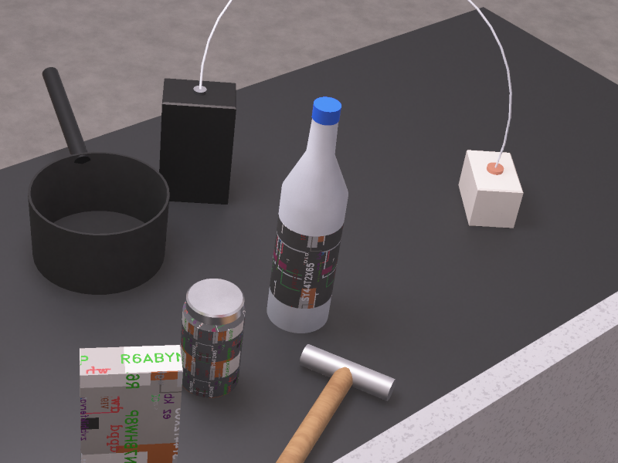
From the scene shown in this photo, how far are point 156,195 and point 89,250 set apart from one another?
0.147 m

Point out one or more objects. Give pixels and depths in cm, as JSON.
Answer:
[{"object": "pot", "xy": [96, 208], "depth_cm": 153.0}, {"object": "hammer", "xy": [331, 397], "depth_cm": 128.6}]

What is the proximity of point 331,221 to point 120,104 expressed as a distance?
182.8cm

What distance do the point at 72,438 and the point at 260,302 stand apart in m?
0.308

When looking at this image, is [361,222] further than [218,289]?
Yes

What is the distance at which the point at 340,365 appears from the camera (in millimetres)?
1327

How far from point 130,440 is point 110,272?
0.304 metres

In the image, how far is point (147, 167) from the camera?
4.825 ft

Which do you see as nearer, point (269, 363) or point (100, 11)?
point (269, 363)

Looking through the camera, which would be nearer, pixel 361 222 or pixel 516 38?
pixel 361 222

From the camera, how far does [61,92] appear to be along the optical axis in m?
1.541

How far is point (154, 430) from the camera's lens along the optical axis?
113.5cm

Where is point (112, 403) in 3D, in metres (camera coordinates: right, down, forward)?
(-0.187, 0.164, 1.102)

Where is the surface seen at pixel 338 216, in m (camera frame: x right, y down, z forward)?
(0.033, -0.017, 1.304)

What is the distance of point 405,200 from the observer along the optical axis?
5.368 ft

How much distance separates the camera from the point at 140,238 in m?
1.382

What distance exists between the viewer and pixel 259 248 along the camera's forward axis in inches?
59.63

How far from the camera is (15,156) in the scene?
9.166 feet
